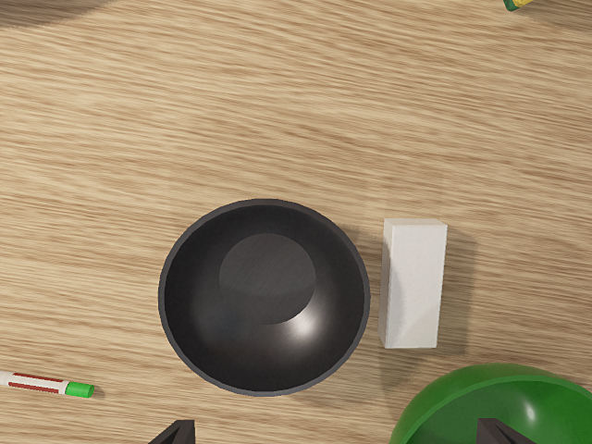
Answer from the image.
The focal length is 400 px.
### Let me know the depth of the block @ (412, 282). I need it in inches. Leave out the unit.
8.2

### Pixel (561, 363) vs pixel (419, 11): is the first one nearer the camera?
No

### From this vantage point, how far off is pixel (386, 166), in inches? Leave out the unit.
8.4

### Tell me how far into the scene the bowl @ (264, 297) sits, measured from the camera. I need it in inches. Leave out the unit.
8.8

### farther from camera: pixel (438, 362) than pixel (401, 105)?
Yes

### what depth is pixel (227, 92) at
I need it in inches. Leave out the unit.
8.0

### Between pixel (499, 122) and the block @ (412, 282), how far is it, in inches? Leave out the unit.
3.8

